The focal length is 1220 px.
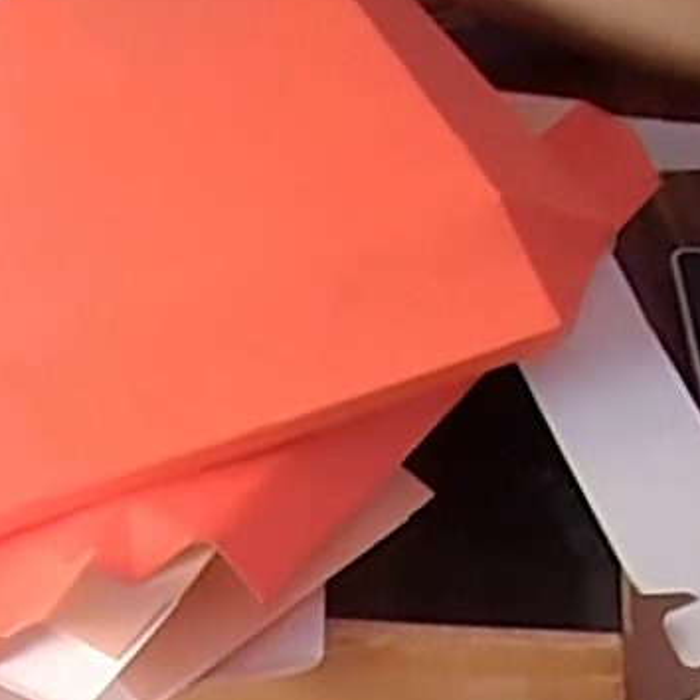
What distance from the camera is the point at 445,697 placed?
0.451 metres

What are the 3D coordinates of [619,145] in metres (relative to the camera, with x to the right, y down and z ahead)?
(0.142, -0.108, 0.639)

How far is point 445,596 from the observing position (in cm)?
49.1

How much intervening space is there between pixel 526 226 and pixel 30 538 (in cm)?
21.7

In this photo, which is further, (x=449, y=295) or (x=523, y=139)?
(x=523, y=139)

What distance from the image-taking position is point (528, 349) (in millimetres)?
456

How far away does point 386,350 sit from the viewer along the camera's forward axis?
0.495 metres

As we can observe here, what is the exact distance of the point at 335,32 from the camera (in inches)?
21.96

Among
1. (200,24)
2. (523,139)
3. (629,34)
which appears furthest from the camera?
(629,34)

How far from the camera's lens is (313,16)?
1.904 ft

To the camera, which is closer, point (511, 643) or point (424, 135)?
point (511, 643)

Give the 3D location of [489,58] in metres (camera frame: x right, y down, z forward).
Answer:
(0.099, -0.207, 0.854)

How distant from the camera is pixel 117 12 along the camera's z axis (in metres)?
0.664

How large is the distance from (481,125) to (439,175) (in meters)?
0.084

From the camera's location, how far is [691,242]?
0.810 m

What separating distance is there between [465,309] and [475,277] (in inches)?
0.52

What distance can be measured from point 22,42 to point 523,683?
0.459 metres

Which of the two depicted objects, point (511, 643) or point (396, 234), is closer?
point (511, 643)

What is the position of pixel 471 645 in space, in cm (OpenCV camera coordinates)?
(4.2, 10.1, 43.3)

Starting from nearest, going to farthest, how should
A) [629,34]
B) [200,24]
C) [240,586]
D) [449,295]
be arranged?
[240,586], [449,295], [200,24], [629,34]

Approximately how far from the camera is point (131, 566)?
0.414 m

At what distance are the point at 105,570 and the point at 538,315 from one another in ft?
0.580
